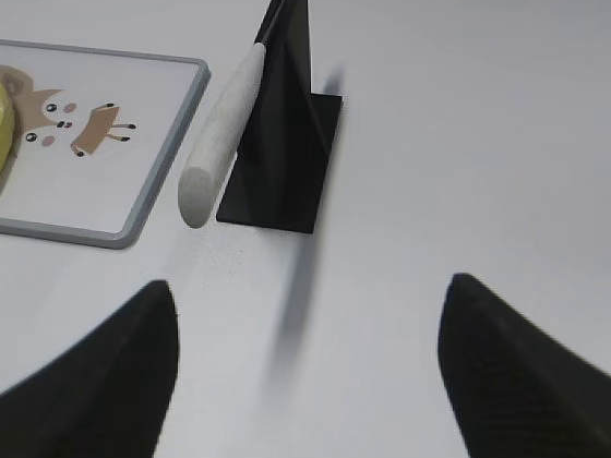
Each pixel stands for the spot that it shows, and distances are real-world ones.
* **distance from pixel (x=271, y=94) to pixel (x=16, y=303):** 9.2 in.
* **pixel (x=96, y=82) distance to camera:** 20.3 in.
* **less depth (pixel (x=16, y=303) vs pixel (x=85, y=84)):** Pixel (x=16, y=303).
